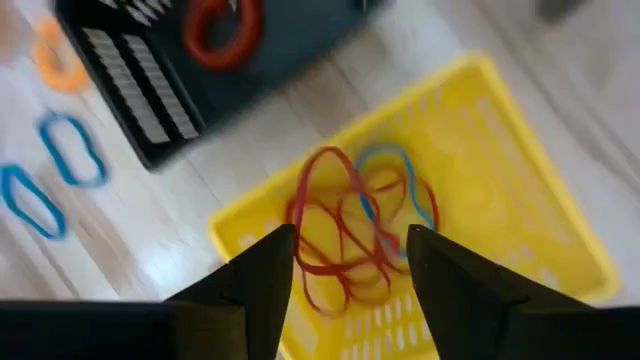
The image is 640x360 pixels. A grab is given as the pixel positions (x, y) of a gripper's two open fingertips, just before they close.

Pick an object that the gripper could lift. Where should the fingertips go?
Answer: [[323, 126], [351, 172]]

